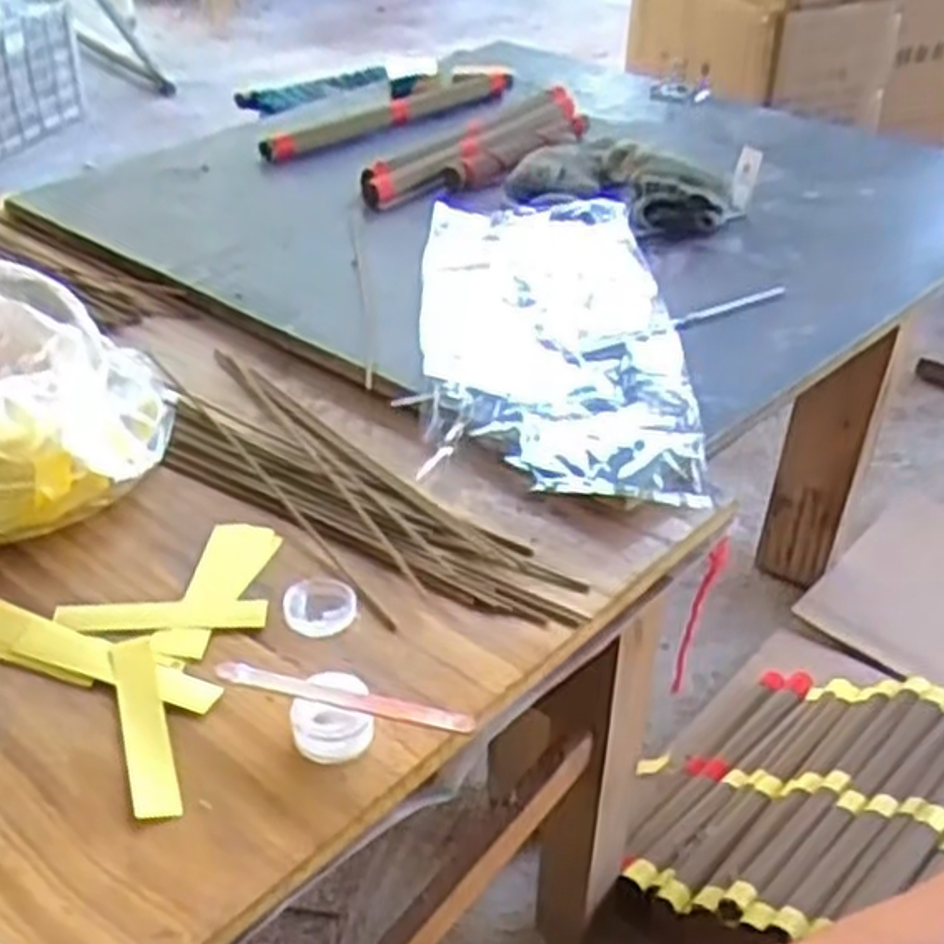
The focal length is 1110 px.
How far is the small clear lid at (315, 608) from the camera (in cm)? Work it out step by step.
Edge pixels: (282, 607), (357, 607)
Actual span ≈ 4.0 cm
Span in pixels = 357 - 282 = 75 px
Distance = focal length × actual span / span in pixels = 1110 × 4.0 / 75 = 59.2 cm
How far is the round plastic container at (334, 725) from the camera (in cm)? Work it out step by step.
Edge pixels: (331, 671), (331, 765)
Actual span ≈ 4.4 cm
Span in pixels = 765 - 671 = 94 px
Distance = focal length × actual span / span in pixels = 1110 × 4.4 / 94 = 52.0 cm
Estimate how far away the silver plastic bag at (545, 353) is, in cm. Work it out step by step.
Edge pixels: (565, 202), (563, 495)
Actual span ≈ 20.7 cm
Span in pixels = √((565 - 563)² + (495 - 202)²) = 293 px
Distance = focal length × actual span / span in pixels = 1110 × 20.7 / 293 = 78.4 cm
